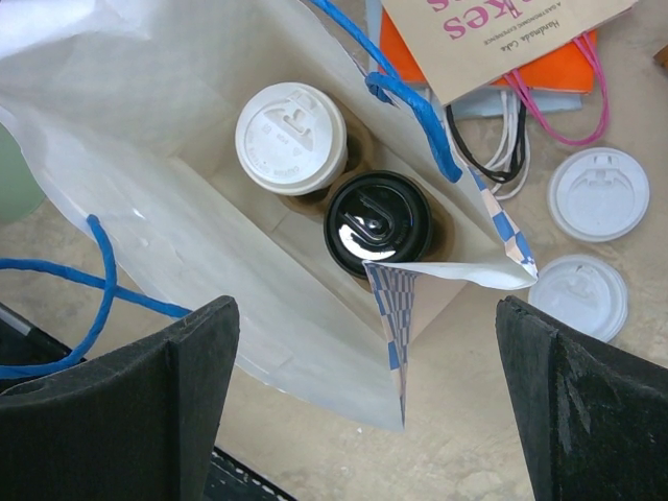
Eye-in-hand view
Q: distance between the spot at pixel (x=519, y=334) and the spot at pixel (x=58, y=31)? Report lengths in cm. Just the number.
27.4
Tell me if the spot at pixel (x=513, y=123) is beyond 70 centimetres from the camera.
nope
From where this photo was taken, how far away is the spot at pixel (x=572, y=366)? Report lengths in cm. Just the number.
8.9
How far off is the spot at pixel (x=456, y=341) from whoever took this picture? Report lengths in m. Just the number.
0.448
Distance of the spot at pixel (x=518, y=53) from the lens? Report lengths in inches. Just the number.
16.5
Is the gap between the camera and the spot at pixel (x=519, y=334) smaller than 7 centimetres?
nope
